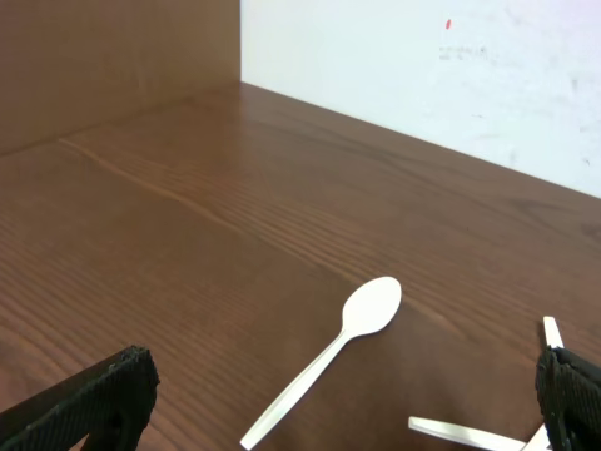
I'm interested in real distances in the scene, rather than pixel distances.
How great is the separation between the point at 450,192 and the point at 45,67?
1.639 feet

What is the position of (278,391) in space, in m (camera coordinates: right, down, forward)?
(-0.014, 0.108, 0.268)

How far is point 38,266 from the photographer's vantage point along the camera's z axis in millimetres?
348

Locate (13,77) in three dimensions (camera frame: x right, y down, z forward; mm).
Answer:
(-311, -162, 475)

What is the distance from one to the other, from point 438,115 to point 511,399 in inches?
17.03

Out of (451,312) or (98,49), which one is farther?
(98,49)

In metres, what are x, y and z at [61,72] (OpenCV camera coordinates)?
(-0.281, -0.182, 0.511)

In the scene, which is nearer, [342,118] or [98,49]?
[98,49]

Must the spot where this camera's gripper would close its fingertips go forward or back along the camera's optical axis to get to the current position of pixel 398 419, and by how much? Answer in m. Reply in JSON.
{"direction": "forward", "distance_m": 0.161}

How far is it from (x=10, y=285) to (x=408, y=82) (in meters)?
0.529

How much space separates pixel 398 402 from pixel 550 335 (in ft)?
0.474

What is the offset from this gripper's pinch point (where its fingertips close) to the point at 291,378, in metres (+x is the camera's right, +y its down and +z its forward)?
(-0.015, 0.070, 0.181)

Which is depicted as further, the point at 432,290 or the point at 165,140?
the point at 165,140

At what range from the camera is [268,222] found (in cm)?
41.8

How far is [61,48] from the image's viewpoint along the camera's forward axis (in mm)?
502

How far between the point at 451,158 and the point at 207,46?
0.426m

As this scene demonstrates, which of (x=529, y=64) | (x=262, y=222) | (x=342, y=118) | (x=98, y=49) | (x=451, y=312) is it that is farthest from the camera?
(x=342, y=118)

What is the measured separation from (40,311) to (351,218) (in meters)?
0.279

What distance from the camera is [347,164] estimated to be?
533mm

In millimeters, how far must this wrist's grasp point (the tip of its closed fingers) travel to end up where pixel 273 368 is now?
199

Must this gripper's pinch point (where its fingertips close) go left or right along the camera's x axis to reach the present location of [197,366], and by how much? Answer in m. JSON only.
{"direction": "left", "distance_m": 0.077}

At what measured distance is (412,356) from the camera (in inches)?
11.61

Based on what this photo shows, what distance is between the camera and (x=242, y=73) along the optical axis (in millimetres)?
755

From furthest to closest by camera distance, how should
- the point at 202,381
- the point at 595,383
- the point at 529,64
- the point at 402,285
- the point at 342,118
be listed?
1. the point at 342,118
2. the point at 529,64
3. the point at 402,285
4. the point at 202,381
5. the point at 595,383

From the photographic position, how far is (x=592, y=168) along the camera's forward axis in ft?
1.653

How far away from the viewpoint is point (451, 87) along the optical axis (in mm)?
560

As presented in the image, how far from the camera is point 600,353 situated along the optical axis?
0.304 meters
